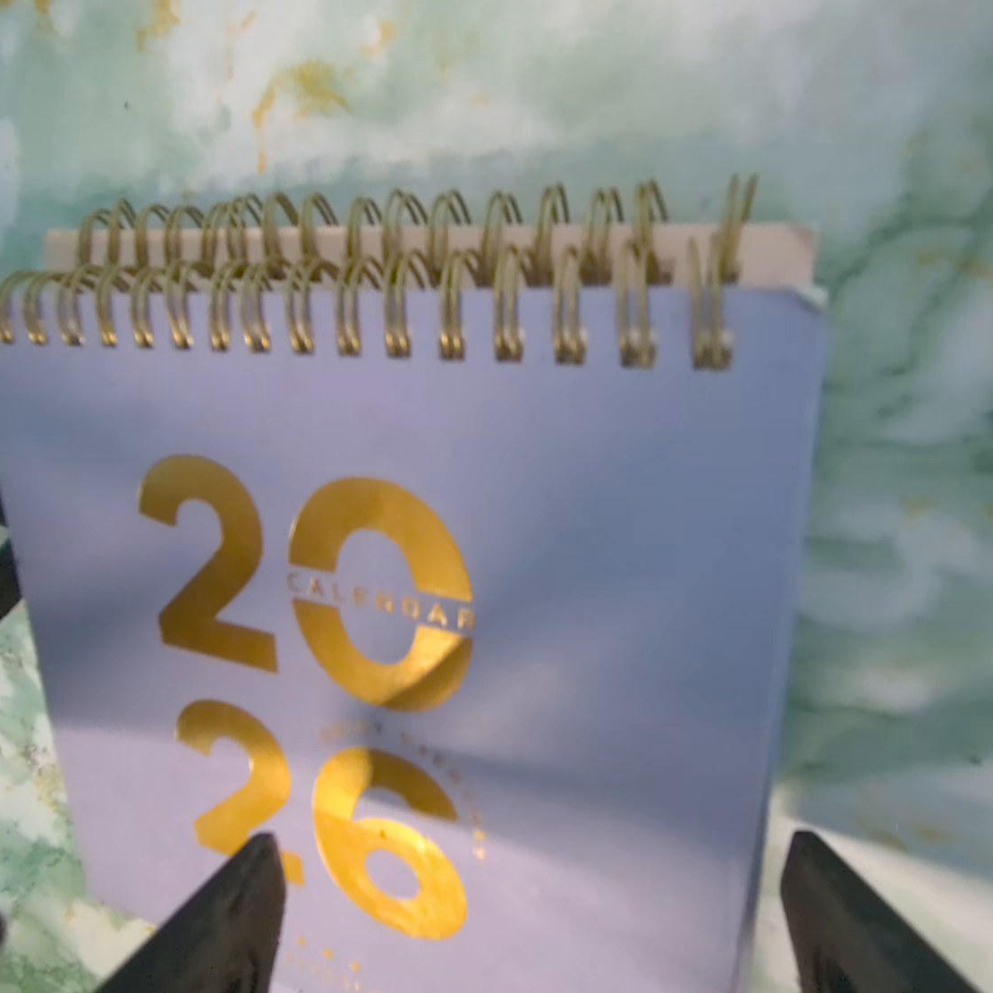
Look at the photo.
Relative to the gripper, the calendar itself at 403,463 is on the left.
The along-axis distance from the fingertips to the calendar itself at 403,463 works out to 0.017 m.
